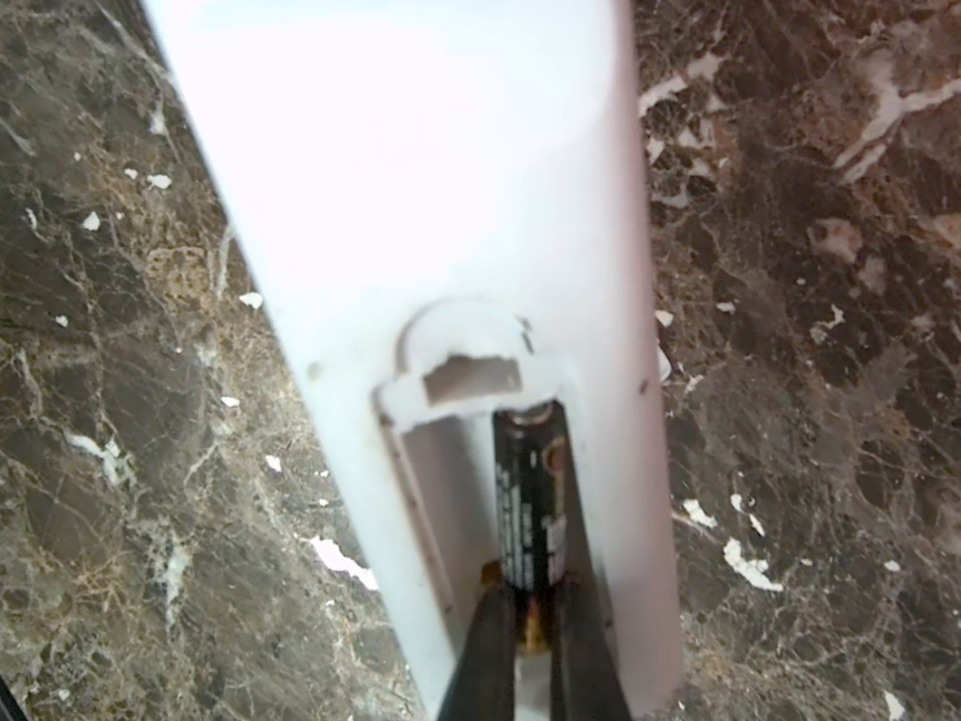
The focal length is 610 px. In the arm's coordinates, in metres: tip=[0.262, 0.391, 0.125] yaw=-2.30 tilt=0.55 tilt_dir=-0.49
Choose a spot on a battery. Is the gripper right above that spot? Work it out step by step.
Battery: pixel (530, 434)
Where the gripper would land: (569, 454)
Gap right in the image ≈ 0.004 m
Gap up in the image ≈ 0.029 m
Image right, in the arm's axes = (cos(yaw), sin(yaw)) = (cos(-2.30), sin(-2.30)) = (-0.666, -0.746)
Image up, in the arm's axes = (-sin(yaw), cos(yaw)) = (0.746, -0.666)
Move = gap right × image right + gap up × image up = 0.004 × (-0.666, -0.746) + 0.029 × (0.746, -0.666) = (0.019, -0.022) m
New position = tip + move = (0.262, 0.391) + (0.019, -0.022) = (0.281, 0.369) m
Length of the move = √(0.019² + (-0.022)²) = 0.029 m
Lined up (within 0.02 m)? 0.029 ≥ 0.02, so no
